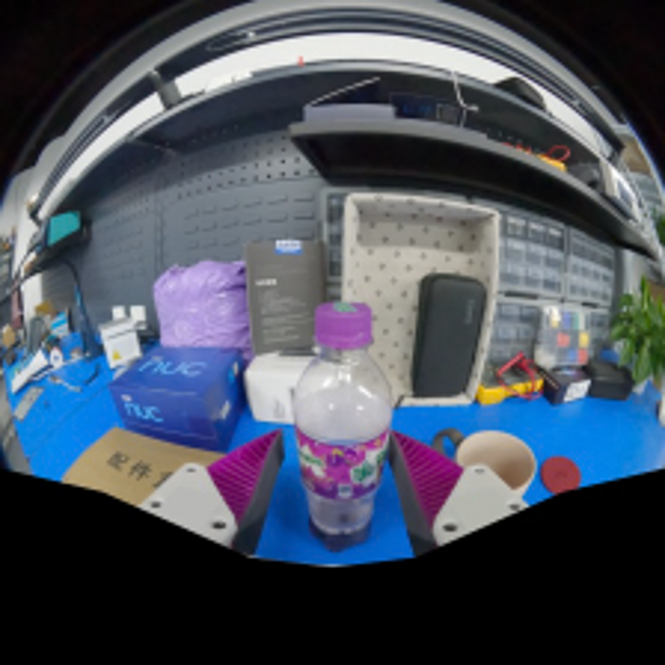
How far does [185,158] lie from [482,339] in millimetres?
914

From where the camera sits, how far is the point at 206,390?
29.4 centimetres

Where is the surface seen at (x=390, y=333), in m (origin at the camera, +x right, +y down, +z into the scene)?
(0.106, 0.005, 0.477)

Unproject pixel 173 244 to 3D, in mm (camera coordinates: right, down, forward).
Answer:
(-491, -266, 656)

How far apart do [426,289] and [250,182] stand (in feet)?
1.732

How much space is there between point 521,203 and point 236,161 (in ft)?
2.616

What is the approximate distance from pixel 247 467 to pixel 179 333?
1.419ft

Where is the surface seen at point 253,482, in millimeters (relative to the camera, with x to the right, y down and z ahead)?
(-35, 66, 95)

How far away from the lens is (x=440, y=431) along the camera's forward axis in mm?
273

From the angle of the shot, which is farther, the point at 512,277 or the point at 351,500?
the point at 512,277

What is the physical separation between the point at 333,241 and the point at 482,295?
10.99 inches

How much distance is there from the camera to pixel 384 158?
1.354 feet

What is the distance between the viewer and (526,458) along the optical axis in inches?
7.34

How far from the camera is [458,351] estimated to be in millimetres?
396

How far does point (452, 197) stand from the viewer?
40.2 cm

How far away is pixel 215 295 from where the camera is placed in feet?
1.422

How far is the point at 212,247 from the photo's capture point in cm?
64.9

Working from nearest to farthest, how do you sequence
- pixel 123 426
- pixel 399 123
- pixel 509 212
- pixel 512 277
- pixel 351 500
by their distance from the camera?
pixel 351 500 → pixel 399 123 → pixel 123 426 → pixel 509 212 → pixel 512 277

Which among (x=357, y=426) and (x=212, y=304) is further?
(x=212, y=304)

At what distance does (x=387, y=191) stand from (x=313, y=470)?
441 mm

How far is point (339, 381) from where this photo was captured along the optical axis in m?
0.128

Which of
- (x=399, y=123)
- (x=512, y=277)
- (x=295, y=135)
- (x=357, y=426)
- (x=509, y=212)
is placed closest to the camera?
(x=357, y=426)

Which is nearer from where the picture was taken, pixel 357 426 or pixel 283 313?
pixel 357 426
